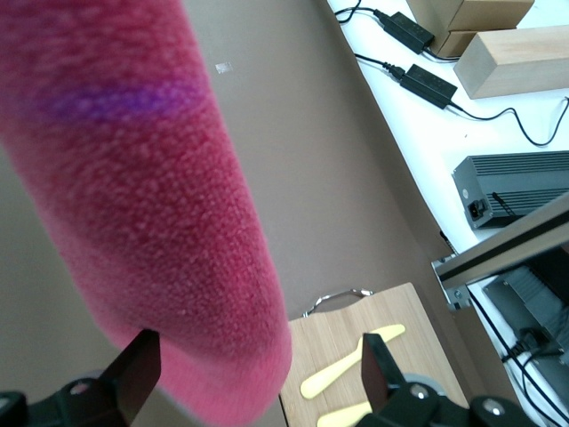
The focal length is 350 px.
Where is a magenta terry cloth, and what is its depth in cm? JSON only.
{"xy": [113, 133], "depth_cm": 8.9}
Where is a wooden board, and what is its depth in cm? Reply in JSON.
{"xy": [508, 61], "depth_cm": 65.4}
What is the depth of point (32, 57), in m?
0.077
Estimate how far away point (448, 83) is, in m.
0.700
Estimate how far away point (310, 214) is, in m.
0.566
